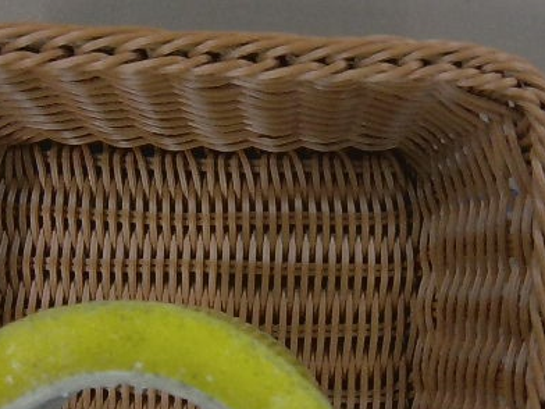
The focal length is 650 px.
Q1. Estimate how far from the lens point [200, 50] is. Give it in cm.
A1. 20.5 cm

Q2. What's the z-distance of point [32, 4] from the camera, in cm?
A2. 27.5 cm

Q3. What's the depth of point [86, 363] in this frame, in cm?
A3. 12.7 cm

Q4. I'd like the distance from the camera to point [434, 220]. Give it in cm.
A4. 25.0 cm

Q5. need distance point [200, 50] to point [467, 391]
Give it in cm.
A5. 15.1 cm

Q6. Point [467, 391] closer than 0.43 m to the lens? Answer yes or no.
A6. Yes

